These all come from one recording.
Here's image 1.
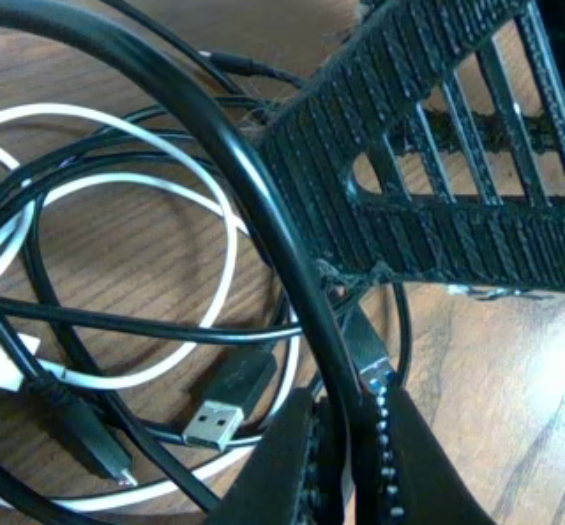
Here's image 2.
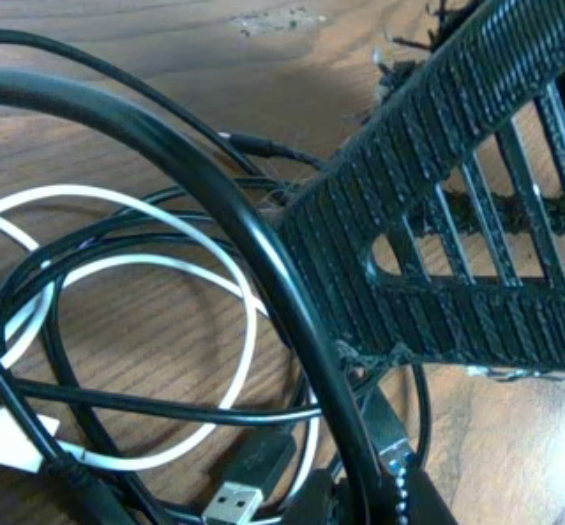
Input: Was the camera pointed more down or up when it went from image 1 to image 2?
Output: up
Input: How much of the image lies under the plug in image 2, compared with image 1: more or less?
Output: less
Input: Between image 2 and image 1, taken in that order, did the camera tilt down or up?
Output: down
